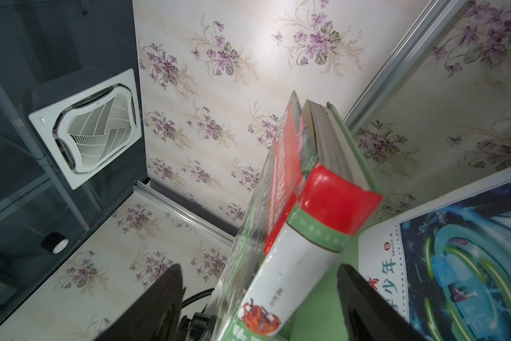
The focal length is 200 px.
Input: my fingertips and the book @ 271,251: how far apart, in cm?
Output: about 2.3 cm
